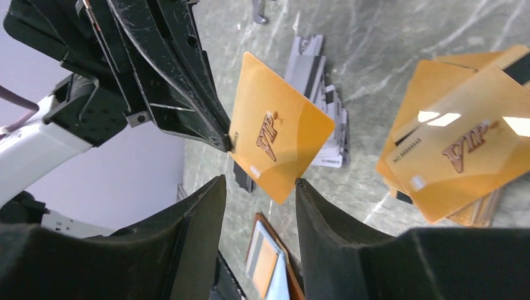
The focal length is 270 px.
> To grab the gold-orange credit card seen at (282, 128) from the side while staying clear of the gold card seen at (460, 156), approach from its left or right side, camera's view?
Left
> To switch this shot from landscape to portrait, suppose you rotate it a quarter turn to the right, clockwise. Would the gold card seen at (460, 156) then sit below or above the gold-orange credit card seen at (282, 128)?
Below
